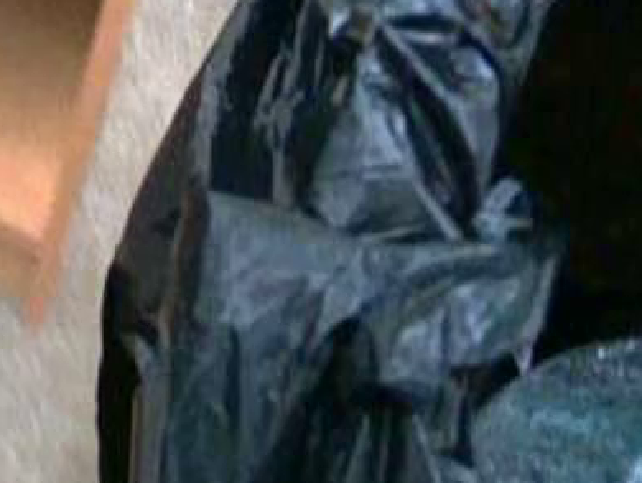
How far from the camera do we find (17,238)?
1.595 feet

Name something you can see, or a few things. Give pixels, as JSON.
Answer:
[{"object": "bag", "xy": [354, 314]}]

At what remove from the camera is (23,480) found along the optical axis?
1.563ft

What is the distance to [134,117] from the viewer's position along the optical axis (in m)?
0.664

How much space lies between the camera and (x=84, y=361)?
534 millimetres

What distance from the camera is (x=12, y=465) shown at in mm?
477

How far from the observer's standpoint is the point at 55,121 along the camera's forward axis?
53.3cm
